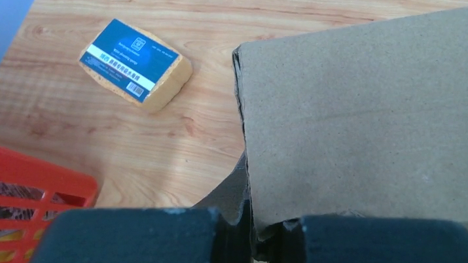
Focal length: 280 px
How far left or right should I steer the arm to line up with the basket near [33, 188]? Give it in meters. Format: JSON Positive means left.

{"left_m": 0.175}

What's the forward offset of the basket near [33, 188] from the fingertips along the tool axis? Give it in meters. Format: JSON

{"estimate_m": 0.014}

